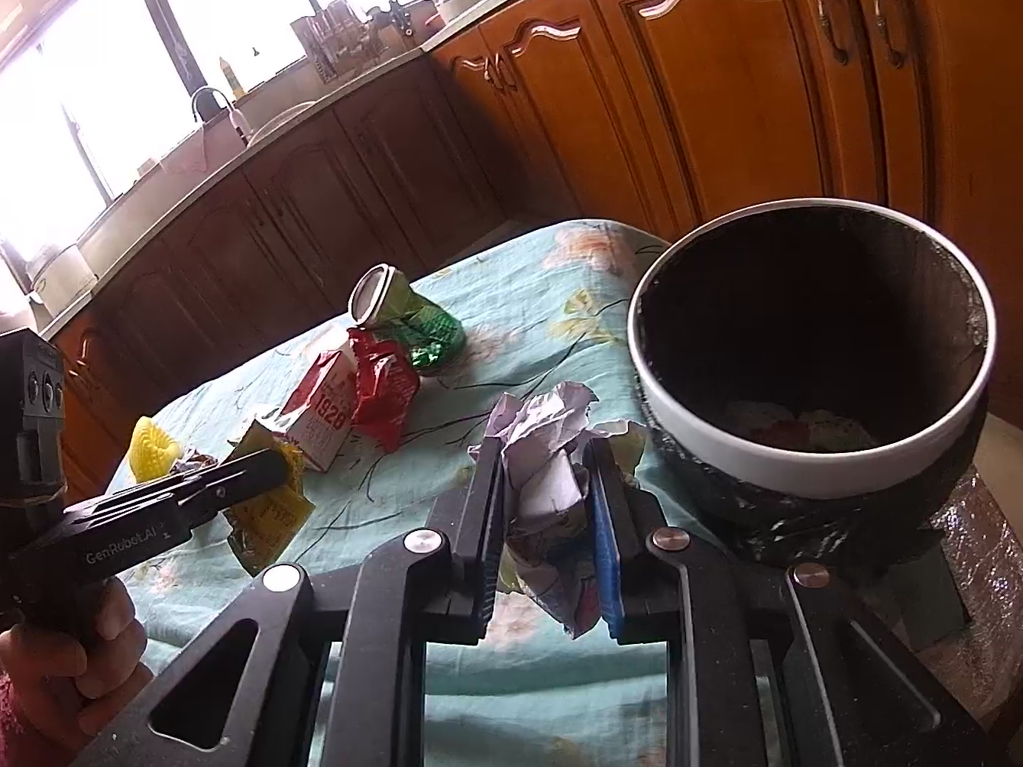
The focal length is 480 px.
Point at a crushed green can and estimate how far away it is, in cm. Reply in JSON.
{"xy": [383, 303], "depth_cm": 29.2}
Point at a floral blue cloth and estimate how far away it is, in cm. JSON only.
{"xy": [528, 713], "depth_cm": 13.0}
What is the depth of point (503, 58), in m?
0.987
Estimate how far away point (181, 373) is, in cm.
126.8
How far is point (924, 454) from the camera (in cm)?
12.7
